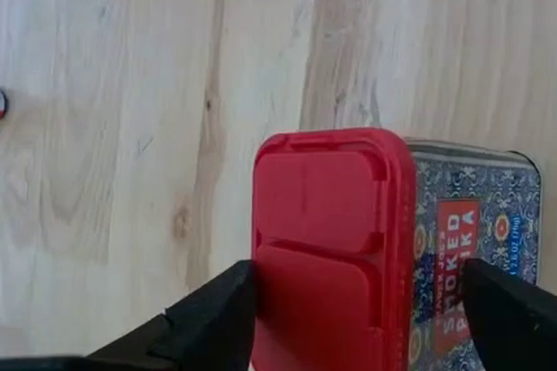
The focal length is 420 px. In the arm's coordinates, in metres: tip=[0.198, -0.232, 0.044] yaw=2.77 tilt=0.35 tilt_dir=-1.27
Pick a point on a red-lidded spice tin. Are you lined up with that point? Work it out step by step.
Red-lidded spice tin: at (391, 293)
Going straight down, the gripper lands at: (361, 274)
Error right in the image ≈ 0.009 m
Error up in the image ≈ 0.004 m
Image right, in the arm's axes = (cos(yaw), sin(yaw)) = (cos(2.77), sin(2.77)) = (-0.932, 0.363)
Image up, in the arm's axes = (-sin(yaw), cos(yaw)) = (-0.363, -0.932)
Move = error right × image right + error up × image up = 0.009 × (-0.932, 0.363) + 0.004 × (-0.363, -0.932) = (-0.010, 0.000) m
Goal = tip + move = (0.198, -0.232) + (-0.010, 0.000) = (0.188, -0.232) m
Distance to move = √((-0.010)² + 0.000²) = 0.010 m
Lined up (within 0.02 m)? 0.010 < 0.02, so yes
